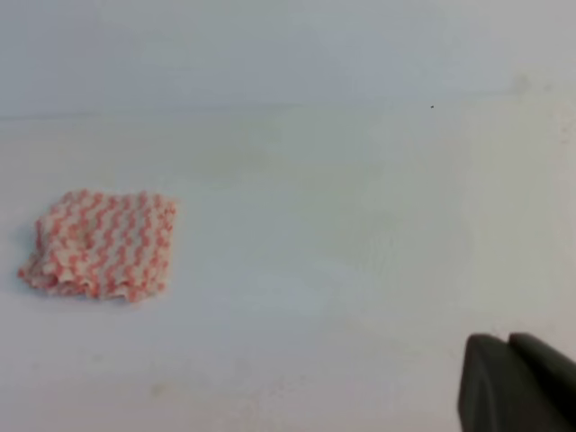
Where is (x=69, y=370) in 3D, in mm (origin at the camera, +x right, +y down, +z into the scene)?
(-116, 77, 308)

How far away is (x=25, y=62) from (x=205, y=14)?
0.16 meters

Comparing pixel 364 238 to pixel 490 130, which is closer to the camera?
pixel 364 238

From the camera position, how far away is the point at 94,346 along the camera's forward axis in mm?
320

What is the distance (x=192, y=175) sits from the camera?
0.43 metres

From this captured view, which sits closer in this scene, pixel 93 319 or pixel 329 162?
pixel 93 319

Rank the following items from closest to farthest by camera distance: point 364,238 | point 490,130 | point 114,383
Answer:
point 114,383 → point 364,238 → point 490,130

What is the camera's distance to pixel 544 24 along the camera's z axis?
0.52 metres

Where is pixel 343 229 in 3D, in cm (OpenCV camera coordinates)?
(4.8, -0.2, 40.0)

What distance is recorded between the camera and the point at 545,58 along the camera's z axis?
0.54 meters

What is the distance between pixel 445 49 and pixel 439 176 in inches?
5.79

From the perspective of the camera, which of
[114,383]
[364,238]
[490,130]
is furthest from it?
[490,130]

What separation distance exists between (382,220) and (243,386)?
170 mm

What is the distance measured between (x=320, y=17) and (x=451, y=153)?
0.537ft

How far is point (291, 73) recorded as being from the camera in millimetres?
507

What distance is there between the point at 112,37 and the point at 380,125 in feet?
0.80

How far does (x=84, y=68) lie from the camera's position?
1.556ft

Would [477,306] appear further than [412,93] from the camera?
No

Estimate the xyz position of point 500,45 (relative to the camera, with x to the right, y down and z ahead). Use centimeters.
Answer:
(21.2, -17.8, 52.7)

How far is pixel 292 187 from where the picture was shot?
16.86 inches

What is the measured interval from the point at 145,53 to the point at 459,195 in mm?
290

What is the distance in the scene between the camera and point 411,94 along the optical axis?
0.54 meters

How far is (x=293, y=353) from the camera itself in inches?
12.78
